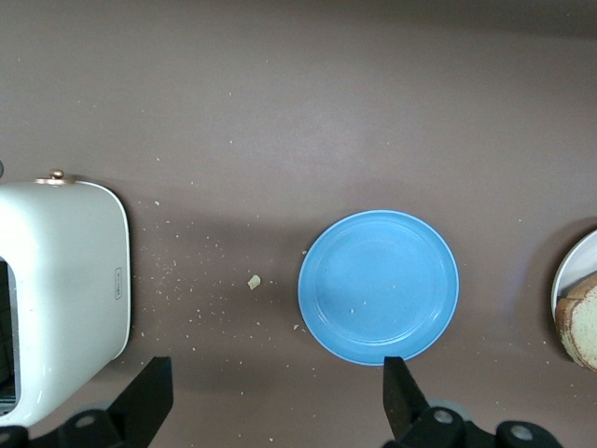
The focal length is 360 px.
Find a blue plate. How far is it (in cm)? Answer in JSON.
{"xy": [378, 279], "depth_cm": 46.0}
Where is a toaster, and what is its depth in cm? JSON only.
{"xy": [65, 256], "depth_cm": 32.8}
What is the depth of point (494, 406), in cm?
49.2
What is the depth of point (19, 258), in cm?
29.7
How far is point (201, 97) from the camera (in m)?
0.44
